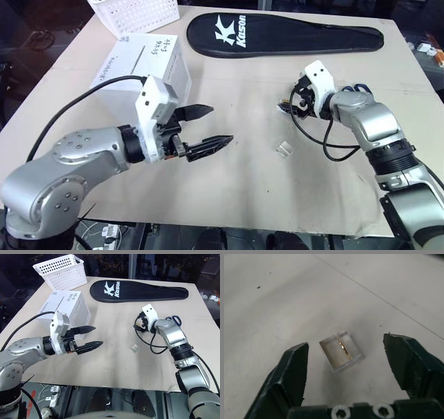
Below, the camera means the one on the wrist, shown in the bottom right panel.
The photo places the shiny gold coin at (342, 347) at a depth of 138 millimeters.
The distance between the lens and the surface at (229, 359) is 130 millimeters.
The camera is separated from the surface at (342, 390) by 120 millimeters.
